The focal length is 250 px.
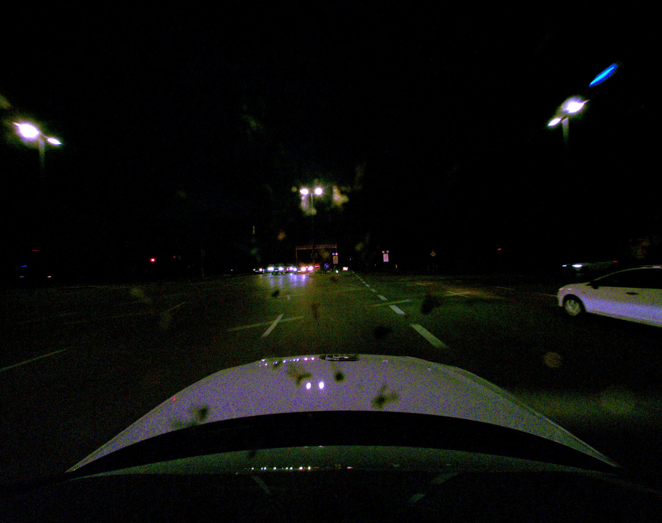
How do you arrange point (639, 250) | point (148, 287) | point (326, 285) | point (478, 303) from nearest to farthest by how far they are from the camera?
1. point (478, 303)
2. point (326, 285)
3. point (148, 287)
4. point (639, 250)

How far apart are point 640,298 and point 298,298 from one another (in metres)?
10.0

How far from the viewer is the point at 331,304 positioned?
9240 millimetres

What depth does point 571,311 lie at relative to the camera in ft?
21.8

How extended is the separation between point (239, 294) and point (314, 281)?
31.2 feet

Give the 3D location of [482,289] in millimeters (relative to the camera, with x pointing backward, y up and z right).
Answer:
(-13110, -1566, 7763)

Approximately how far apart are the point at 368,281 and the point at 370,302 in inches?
450

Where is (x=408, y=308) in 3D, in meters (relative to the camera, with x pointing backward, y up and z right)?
(-8.21, -1.57, 2.42)

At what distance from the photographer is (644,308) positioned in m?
5.05

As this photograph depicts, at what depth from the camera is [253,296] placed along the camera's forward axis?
11892 millimetres

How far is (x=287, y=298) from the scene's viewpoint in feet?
36.3

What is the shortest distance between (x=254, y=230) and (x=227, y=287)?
17.9 meters

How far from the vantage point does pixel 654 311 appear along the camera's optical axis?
4.89 metres

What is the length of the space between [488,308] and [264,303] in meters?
8.00

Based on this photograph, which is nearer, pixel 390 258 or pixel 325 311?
pixel 325 311

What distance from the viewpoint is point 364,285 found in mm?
16827

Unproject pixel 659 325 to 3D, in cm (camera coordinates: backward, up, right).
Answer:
(-482, -125, 631)

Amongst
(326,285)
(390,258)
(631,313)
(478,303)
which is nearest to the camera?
(631,313)

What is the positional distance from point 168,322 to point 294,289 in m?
8.49

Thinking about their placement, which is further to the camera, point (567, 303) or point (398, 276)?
point (398, 276)

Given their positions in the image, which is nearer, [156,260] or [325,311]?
[325,311]

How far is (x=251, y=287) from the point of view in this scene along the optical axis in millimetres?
16648

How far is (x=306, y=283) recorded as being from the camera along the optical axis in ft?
65.7
